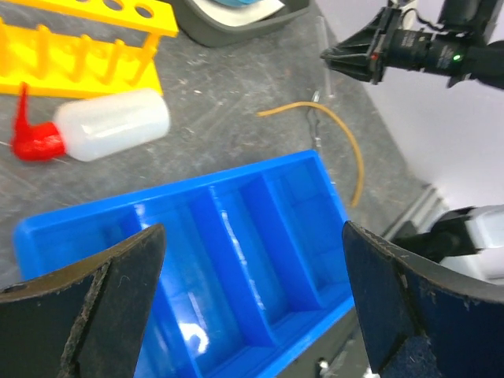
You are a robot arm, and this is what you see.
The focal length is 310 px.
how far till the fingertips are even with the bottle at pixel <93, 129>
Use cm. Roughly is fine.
15 cm
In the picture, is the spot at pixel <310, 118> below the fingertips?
no
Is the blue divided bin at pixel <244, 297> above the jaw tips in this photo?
no
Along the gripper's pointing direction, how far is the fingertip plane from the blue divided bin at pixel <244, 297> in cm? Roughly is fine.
4 cm
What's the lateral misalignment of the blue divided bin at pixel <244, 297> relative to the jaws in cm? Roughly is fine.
1 cm to the left
